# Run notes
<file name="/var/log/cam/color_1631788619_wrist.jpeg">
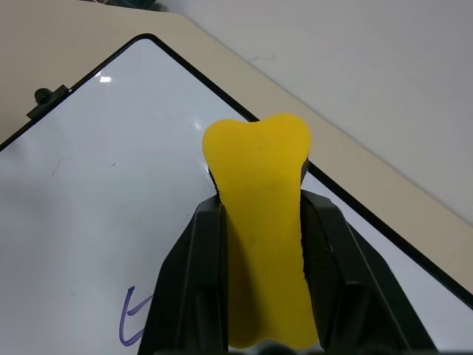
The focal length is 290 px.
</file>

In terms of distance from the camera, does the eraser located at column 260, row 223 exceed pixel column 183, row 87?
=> No.
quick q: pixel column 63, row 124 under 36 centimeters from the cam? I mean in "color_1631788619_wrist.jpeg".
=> Yes.
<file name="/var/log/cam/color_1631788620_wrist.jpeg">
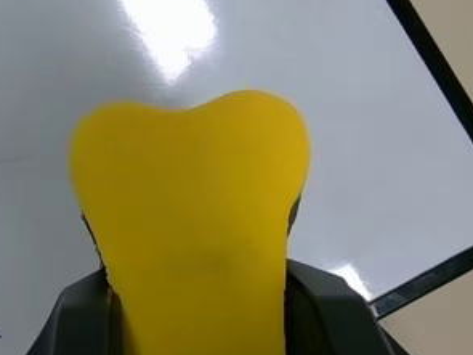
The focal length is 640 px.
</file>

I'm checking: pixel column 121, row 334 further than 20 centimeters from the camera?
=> No.
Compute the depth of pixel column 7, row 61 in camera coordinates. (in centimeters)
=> Looks like 16.4 centimeters.
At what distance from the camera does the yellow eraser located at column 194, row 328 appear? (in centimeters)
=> I'd estimate 7.9 centimeters.
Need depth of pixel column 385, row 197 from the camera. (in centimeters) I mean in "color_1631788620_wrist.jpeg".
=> Roughly 17.0 centimeters.
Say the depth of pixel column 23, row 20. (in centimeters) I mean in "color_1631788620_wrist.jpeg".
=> The depth is 16.5 centimeters.
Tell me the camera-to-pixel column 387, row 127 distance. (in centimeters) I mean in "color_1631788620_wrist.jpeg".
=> Roughly 17.2 centimeters.
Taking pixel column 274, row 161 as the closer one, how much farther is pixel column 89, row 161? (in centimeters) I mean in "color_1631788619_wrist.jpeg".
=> 8.4 centimeters more distance.
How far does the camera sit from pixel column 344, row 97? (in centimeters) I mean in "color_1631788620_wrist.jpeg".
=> Depth: 17.1 centimeters.
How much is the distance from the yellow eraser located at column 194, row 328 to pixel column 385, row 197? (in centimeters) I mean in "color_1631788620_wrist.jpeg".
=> approx 10.2 centimeters
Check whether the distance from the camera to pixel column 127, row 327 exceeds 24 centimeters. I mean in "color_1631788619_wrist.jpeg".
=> No.
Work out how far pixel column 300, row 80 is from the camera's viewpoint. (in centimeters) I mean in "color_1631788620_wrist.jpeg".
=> The depth is 17.0 centimeters.
